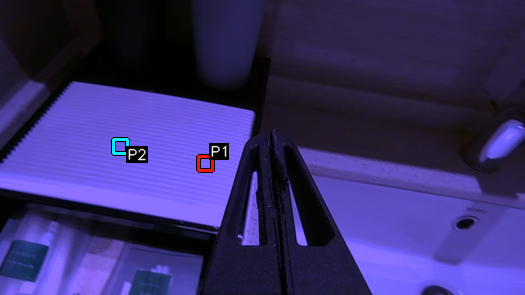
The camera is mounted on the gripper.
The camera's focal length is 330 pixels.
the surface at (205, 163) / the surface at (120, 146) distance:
7.7 centimetres.
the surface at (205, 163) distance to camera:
28.1 centimetres.
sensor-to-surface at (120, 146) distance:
28.1 centimetres.
